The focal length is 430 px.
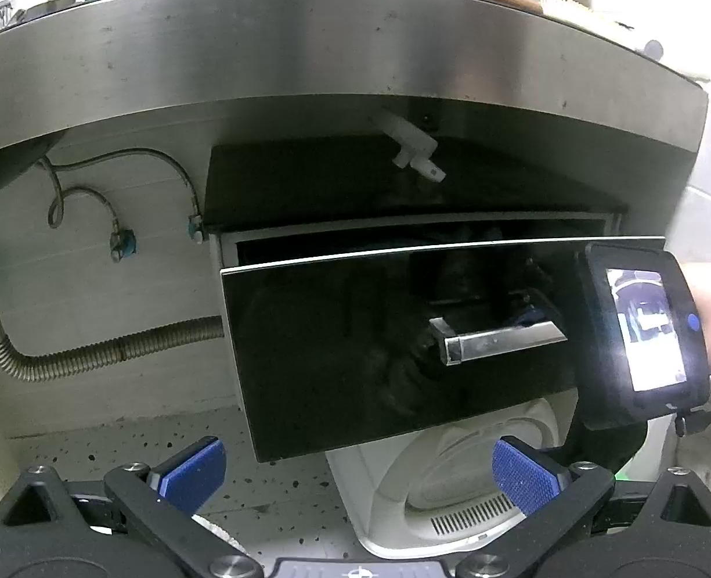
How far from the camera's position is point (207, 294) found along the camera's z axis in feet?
2.66

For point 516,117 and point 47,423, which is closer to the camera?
point 516,117

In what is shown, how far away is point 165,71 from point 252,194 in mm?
198

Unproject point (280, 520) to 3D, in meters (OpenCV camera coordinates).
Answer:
(-0.140, 0.415, 0.694)

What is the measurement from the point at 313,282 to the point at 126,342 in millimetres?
448

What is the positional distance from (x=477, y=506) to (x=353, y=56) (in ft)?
1.98

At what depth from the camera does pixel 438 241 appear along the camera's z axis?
0.38 metres

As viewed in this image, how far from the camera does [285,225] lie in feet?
1.12

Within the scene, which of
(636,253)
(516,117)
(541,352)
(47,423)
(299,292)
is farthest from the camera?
(47,423)

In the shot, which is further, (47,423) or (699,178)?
(47,423)

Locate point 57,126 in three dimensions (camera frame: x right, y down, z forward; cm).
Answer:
(-16.9, -9.8, 19.1)

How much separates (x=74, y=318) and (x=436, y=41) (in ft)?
2.67

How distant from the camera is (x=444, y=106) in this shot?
30.80 inches

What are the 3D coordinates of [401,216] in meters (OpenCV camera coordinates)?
(0.039, -0.062, 0.367)

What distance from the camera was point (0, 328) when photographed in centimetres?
44.9

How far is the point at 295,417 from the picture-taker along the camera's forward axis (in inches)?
12.81

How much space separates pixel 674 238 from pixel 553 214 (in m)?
0.16

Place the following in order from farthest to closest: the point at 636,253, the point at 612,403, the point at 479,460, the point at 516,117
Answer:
the point at 516,117 > the point at 479,460 > the point at 636,253 > the point at 612,403

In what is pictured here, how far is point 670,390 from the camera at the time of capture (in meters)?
0.15

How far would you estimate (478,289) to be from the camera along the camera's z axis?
1.063ft

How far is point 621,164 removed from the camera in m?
0.45

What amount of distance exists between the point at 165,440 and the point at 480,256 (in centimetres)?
82.2

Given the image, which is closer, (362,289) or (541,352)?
(362,289)
